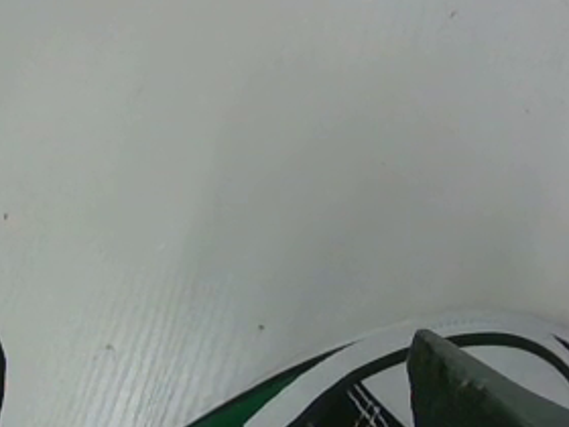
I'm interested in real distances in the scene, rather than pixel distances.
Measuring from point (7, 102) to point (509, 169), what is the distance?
236mm

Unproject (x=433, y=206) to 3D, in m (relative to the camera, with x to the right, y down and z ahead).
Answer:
(0.061, -0.003, 0.335)

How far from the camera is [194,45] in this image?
1.228 ft

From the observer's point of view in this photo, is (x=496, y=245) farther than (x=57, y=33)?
No

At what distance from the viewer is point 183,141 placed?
0.361 metres

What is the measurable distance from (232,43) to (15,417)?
0.196 m

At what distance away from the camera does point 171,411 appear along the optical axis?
327 millimetres

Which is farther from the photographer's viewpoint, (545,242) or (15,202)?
(15,202)

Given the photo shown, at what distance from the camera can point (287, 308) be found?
13.09 inches

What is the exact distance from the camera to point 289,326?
330mm

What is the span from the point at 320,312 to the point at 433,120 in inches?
3.72

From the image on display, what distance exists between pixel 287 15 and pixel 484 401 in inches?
11.37

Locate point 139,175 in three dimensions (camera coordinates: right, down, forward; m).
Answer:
(-0.067, -0.017, 0.360)

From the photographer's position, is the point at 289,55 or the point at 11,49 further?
the point at 11,49

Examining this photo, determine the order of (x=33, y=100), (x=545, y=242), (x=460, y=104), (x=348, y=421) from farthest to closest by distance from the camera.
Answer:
(x=33, y=100) → (x=460, y=104) → (x=545, y=242) → (x=348, y=421)

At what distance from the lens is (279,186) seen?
0.348m

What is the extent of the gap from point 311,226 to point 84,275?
0.342 feet

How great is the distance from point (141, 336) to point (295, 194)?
0.298 ft

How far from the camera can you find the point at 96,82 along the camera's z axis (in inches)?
14.85

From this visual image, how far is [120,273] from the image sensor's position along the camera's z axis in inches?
13.73

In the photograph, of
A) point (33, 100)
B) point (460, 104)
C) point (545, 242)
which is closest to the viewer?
point (545, 242)

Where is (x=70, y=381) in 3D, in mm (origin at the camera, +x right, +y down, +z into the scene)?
(-94, 73, 338)

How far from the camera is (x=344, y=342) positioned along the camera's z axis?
12.77 inches
